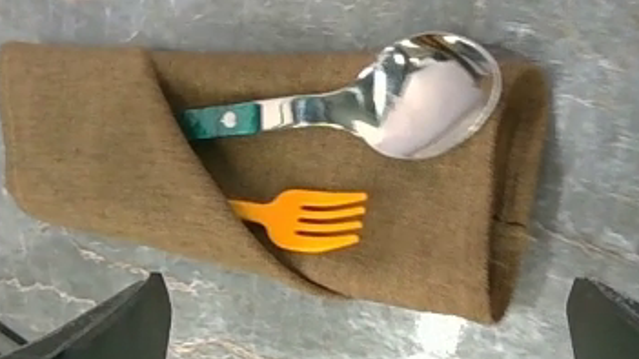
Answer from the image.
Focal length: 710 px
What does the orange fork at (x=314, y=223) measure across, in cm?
2.2 cm.
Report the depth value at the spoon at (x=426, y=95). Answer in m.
0.223 m.
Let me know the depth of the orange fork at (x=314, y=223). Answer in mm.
259 mm.
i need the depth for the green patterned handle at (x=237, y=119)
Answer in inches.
10.7 in.
